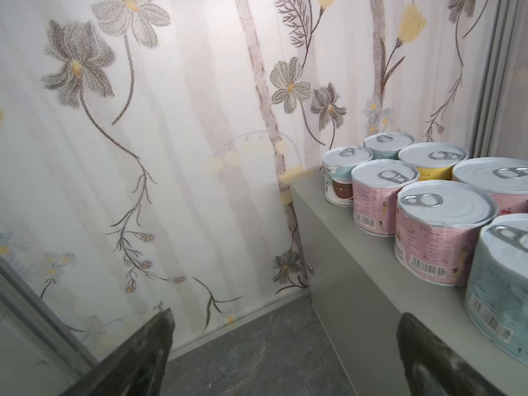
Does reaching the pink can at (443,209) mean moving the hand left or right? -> Right.
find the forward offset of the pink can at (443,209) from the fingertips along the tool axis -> 10.5 centimetres.
